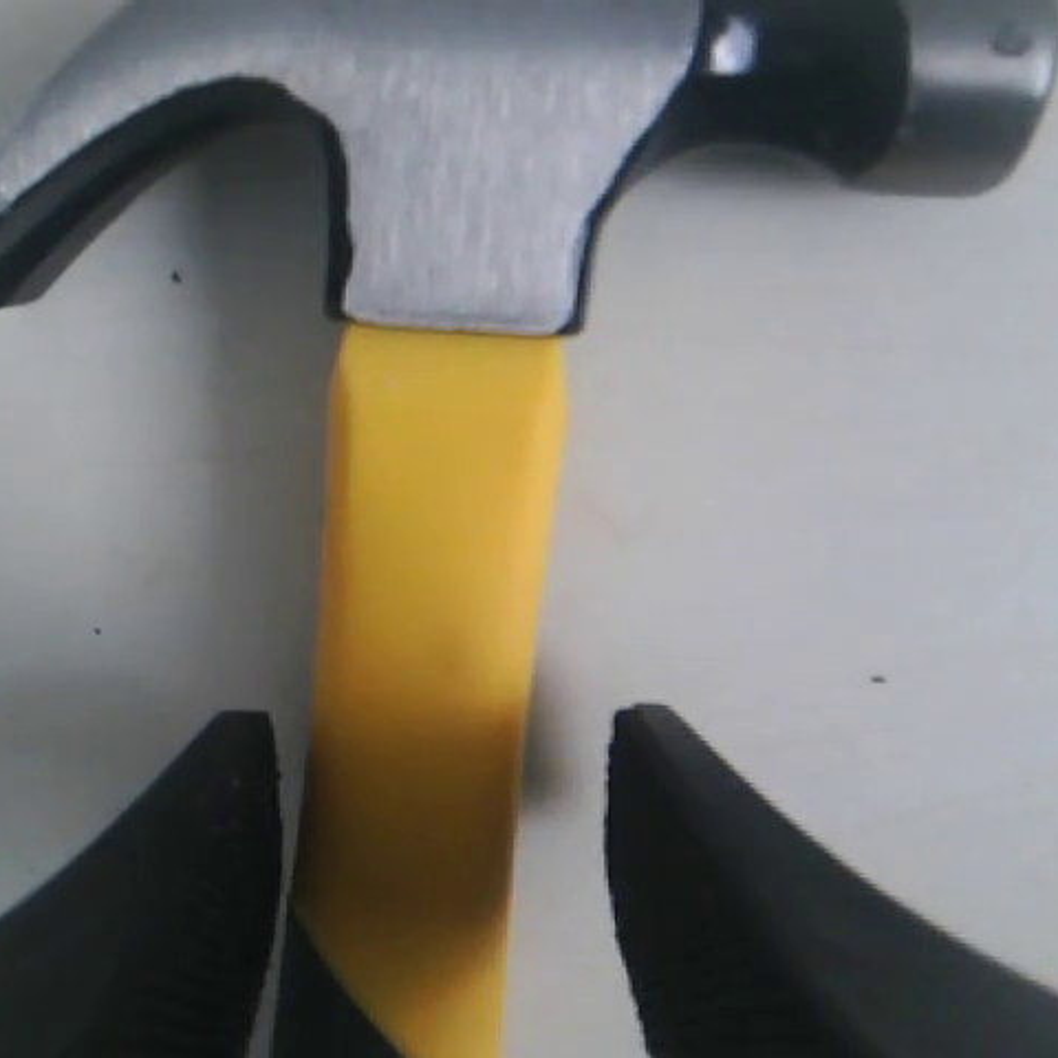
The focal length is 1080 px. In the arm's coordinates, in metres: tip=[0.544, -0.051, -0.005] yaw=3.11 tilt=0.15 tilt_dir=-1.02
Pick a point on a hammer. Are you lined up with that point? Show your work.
Hammer: pixel (430, 660)
Going straight down, the gripper lands at: (447, 790)
Offset right in the picture: about -0.003 m
Offset up in the picture: about 0.019 m
Picture right, in the arm's axes = (cos(yaw), sin(yaw)) = (cos(3.11), sin(3.11)) = (-1.000, 0.032)
Picture up, in the arm's axes = (-sin(yaw), cos(yaw)) = (-0.032, -1.000)
Move = offset right * picture right + offset up * picture up = -0.003 * (-1.000, 0.032) + 0.019 * (-0.032, -1.000) = (0.002, -0.019) m
Target = tip + move = (0.544, -0.051) + (0.002, -0.019) = (0.546, -0.070) m
Length of the move = sqrt(0.002^2 + (-0.019)^2) = 0.019 m
Lined up (within 0.02 m)? 0.019 < 0.02, so yes
